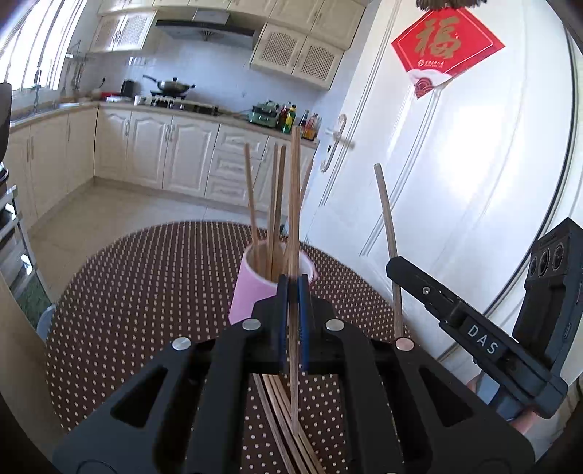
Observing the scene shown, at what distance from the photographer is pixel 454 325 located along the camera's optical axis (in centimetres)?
8.9

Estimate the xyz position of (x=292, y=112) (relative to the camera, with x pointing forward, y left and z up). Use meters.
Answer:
(1.743, 0.022, 0.965)

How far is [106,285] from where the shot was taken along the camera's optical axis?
22.4cm

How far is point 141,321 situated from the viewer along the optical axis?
0.698 ft

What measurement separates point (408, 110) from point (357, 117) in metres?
0.24

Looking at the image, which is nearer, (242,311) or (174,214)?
(242,311)

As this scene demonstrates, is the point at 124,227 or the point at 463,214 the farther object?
the point at 124,227

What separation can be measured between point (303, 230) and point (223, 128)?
1.11 meters

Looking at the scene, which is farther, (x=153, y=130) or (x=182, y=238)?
(x=153, y=130)

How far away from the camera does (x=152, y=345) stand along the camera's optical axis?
19.5cm

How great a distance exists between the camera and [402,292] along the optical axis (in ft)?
1.59

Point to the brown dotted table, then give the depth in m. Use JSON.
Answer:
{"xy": [146, 292], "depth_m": 0.252}

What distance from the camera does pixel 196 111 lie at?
1.58 meters

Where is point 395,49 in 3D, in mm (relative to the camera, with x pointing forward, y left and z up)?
(529, -340, 594)

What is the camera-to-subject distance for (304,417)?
7.20 inches

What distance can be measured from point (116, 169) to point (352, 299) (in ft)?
6.89

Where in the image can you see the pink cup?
[251,297]

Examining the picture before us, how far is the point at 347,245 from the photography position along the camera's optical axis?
0.71 metres

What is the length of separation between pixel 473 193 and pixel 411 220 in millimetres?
179

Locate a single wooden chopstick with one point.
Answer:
(293, 204)
